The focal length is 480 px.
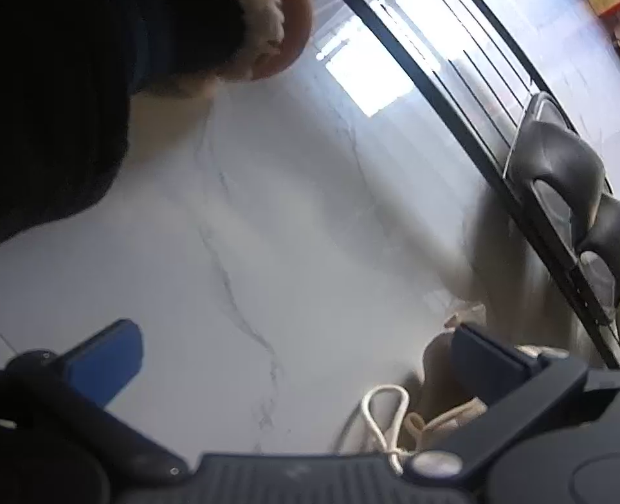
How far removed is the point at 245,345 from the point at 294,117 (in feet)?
0.584

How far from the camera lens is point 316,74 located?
1.271ft

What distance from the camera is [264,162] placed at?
0.324m

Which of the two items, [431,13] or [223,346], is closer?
[223,346]

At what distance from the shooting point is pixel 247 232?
299 mm

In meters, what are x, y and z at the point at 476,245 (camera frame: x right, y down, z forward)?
(0.164, -0.005, 0.453)

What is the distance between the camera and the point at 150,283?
25.0 cm

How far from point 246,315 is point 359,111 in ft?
0.718

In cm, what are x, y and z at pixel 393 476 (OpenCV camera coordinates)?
(1.2, 3.2, 6.1)

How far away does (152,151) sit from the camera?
273 mm

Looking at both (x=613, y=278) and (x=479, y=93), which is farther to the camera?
(x=479, y=93)

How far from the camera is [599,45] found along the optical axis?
1.665 meters

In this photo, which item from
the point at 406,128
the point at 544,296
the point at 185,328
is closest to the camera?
the point at 185,328

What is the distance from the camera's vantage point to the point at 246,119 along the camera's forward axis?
1.069ft

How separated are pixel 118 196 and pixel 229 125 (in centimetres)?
9.9

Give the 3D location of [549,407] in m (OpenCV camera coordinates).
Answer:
(0.044, 0.030, 0.077)

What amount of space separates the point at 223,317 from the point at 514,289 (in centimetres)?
33.7

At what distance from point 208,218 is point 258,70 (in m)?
0.100

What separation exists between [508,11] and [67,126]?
1.009 metres

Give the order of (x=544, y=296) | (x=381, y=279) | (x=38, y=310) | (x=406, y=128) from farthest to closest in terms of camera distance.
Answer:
(x=544, y=296)
(x=406, y=128)
(x=381, y=279)
(x=38, y=310)

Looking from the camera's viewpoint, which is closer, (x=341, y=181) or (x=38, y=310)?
(x=38, y=310)

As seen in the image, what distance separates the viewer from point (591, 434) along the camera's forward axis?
0.065m

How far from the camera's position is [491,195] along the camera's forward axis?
50.4cm
